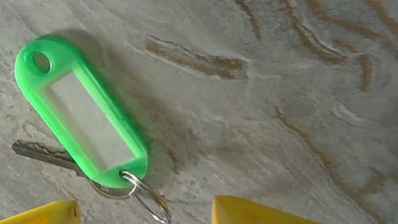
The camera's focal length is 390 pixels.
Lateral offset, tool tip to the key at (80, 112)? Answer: 0.018 m to the left.
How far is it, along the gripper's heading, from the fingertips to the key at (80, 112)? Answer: 0.021 m.
